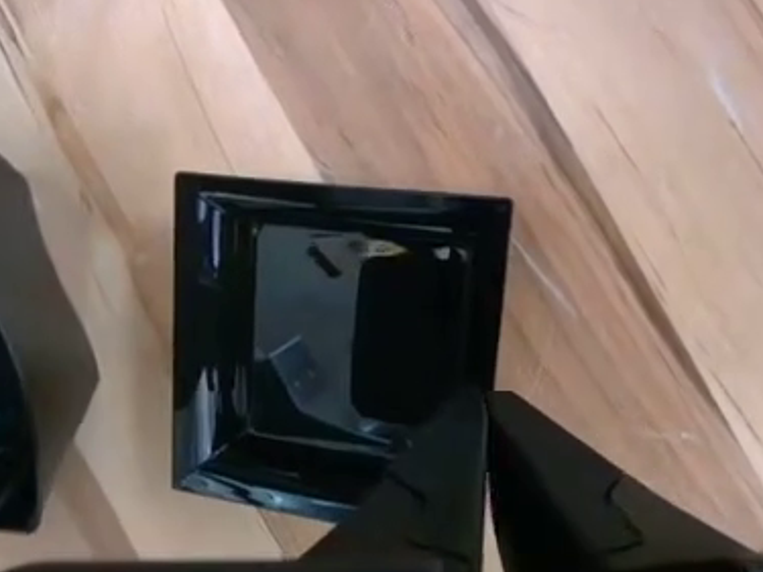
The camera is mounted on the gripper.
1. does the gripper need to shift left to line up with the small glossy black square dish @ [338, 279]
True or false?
true
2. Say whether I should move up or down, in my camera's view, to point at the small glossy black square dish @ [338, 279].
up
